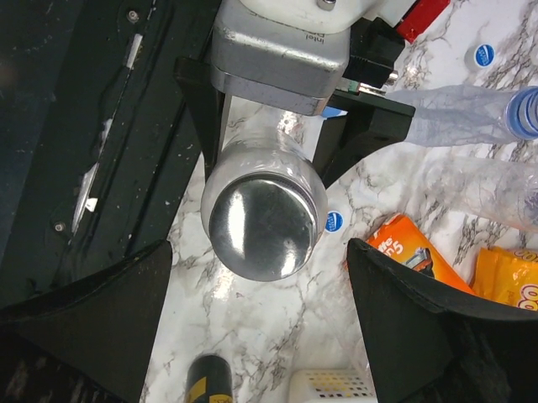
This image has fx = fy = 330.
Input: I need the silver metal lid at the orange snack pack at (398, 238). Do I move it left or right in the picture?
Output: right
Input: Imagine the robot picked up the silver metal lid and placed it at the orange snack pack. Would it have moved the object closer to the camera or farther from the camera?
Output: farther
